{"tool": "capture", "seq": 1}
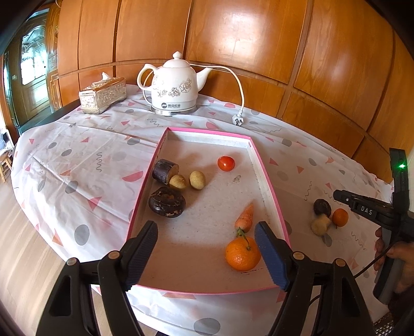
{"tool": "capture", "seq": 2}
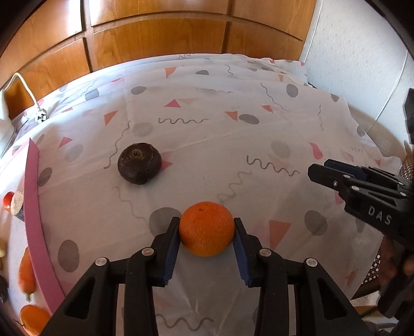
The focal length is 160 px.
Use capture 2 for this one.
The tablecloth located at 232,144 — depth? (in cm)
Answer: Roughly 18.8 centimeters.
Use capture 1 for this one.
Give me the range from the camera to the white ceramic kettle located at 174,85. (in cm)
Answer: I'd say 38.1 centimeters.
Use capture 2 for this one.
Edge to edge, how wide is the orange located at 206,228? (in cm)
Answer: I'd say 3.7 centimeters.
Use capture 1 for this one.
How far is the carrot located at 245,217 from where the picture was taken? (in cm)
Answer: Maybe 20.0 centimeters.
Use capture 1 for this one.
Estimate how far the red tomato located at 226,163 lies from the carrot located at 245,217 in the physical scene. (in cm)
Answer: That's roughly 10.8 centimeters.
